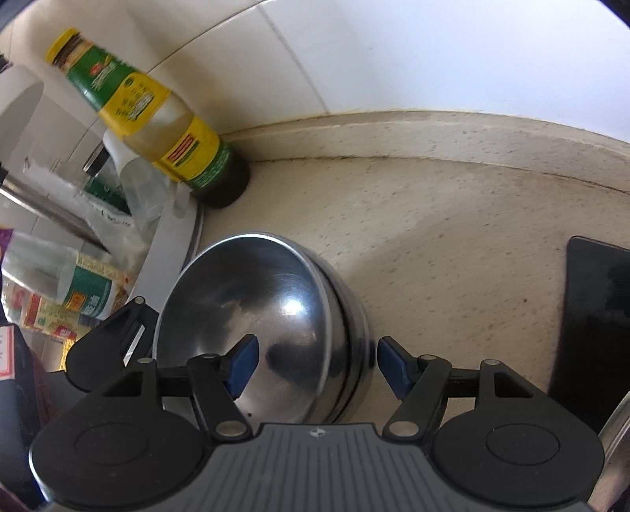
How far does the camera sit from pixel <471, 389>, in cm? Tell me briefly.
The distance between the lens and pixel <471, 389> is 8.0 cm.
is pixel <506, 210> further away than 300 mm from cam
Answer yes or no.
no
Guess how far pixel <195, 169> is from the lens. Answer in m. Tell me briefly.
In this image, the depth of pixel <195, 169> is roughly 0.257 m.
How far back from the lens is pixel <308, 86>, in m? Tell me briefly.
The camera sees pixel <308, 86> at a depth of 0.210 m.
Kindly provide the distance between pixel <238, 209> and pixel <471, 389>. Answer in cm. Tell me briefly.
The distance from pixel <238, 209> to pixel <471, 389> is 28.4 cm.
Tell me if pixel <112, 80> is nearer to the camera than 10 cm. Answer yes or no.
no
